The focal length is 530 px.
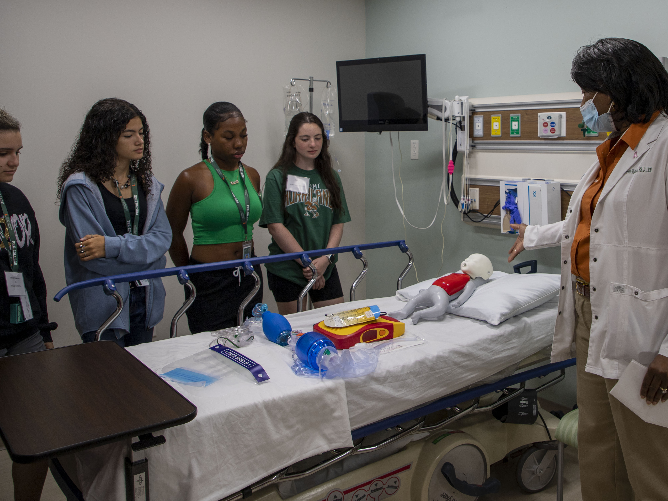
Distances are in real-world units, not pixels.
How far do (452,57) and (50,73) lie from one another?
2.32 m

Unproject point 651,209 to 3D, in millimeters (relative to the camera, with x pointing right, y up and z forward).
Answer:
(802, 105, 1325)

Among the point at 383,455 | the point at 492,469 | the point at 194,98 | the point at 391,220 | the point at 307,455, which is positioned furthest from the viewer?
the point at 391,220

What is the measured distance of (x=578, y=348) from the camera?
1610mm

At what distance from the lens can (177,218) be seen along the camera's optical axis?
103 inches

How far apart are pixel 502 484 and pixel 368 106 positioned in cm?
221

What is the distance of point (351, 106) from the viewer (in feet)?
10.9

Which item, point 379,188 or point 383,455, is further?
point 379,188

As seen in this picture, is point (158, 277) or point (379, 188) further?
point (379, 188)

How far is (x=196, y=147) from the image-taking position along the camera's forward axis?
336cm

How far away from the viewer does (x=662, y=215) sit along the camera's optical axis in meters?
1.31

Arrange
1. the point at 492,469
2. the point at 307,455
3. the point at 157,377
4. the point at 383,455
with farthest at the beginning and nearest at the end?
1. the point at 492,469
2. the point at 383,455
3. the point at 307,455
4. the point at 157,377

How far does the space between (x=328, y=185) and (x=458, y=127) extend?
93 cm

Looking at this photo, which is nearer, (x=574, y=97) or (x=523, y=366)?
(x=523, y=366)

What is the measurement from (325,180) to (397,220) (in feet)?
3.92

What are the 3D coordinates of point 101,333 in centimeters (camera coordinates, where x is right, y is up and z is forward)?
(-76, -27, 175)

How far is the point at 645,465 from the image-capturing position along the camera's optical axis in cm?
141

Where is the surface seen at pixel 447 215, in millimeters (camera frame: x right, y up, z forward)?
(754, 233, 3498)

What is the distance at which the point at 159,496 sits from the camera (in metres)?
1.29

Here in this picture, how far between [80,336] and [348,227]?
6.87 feet

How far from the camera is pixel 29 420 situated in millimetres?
1034

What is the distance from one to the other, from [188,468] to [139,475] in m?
0.14

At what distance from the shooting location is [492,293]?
6.76ft
